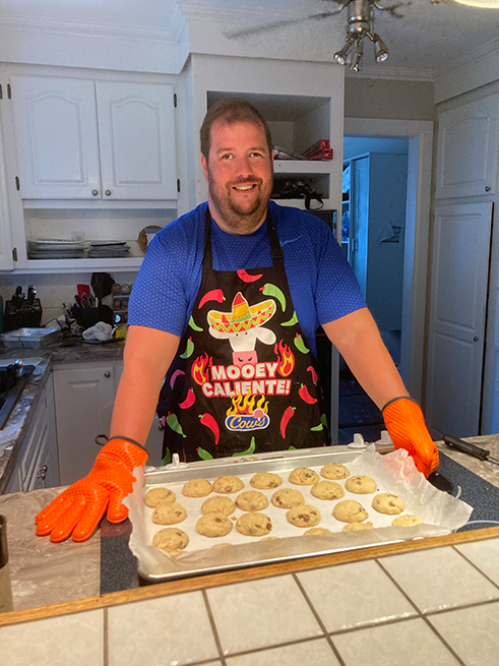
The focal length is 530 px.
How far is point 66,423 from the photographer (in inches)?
107

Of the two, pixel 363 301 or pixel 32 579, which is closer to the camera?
pixel 32 579

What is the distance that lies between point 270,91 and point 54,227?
1.49 metres

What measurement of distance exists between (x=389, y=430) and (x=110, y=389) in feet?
5.99

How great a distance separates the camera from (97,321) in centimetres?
314

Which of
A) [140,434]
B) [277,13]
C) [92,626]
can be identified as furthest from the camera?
[277,13]

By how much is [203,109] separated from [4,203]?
115 cm

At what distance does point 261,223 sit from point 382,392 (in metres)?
0.63

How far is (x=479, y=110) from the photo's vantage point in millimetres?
3152

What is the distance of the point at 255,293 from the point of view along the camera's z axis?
1.55 metres

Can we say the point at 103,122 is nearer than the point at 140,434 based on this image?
No

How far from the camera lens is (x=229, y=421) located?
152 centimetres

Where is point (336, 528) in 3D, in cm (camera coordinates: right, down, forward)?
(17, 38, 101)

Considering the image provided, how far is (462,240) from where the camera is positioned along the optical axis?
11.0 ft

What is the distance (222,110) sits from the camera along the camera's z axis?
58.8 inches

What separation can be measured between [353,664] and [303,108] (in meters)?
2.89

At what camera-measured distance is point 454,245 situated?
11.3 feet

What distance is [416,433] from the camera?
117 cm

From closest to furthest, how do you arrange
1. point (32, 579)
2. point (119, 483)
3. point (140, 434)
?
point (32, 579) < point (119, 483) < point (140, 434)

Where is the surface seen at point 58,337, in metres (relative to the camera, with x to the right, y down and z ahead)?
(-1.11, 0.02, 3.04)

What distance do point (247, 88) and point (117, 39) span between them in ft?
2.40

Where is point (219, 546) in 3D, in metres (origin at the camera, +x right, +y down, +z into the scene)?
(-0.05, 0.34, 0.84)

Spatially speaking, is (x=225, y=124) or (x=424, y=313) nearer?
(x=225, y=124)
